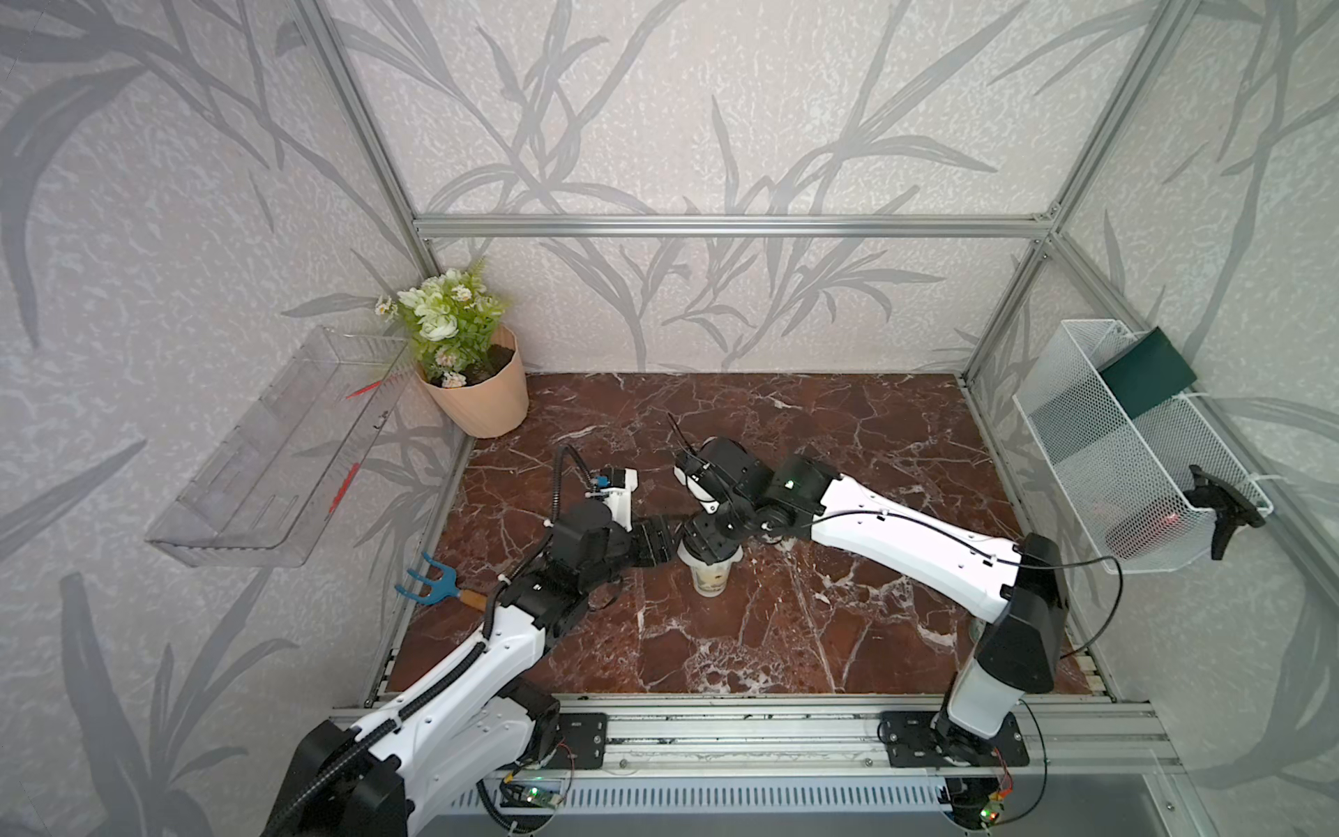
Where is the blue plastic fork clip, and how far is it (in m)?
(444, 588), 0.902 m
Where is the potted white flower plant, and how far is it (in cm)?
(470, 360), 104.2 cm
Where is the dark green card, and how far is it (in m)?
(1148, 372), 0.739 m
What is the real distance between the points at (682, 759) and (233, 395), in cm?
76.0
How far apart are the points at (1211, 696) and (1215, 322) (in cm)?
50.2
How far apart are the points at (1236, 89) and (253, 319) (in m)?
1.287
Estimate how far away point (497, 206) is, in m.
0.953
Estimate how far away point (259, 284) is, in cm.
66.0
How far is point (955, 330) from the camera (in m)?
1.184
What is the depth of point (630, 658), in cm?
82.8
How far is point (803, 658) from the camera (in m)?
0.830
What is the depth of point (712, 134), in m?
0.862
